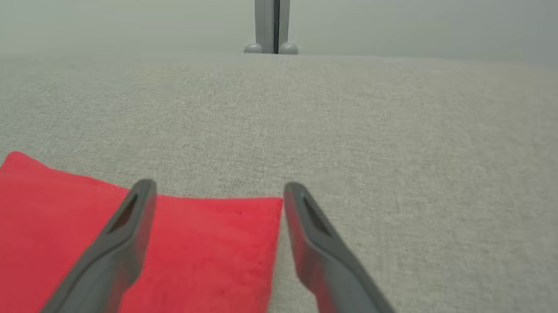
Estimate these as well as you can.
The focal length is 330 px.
Which one's nearer, the surface at (x=349, y=311) or the surface at (x=32, y=163)? Tell me briefly.
The nearer one is the surface at (x=349, y=311).
Which of these two is further from the camera: the surface at (x=152, y=276), the surface at (x=77, y=108)? Tell me briefly.
The surface at (x=77, y=108) is farther.
ok so the surface at (x=553, y=90) and the surface at (x=412, y=312), which one is further away from the camera in this shot
Tell me briefly.
The surface at (x=553, y=90), it's more distant.
What depth would a depth sensor at the camera report for the surface at (x=196, y=230)? A rough figure will do. Tell me briefly.
I'd estimate 163mm.
How far is the surface at (x=412, y=312) located from the surface at (x=349, y=311)? A rough figure will do. Tell me briefly.
Just about 119mm.
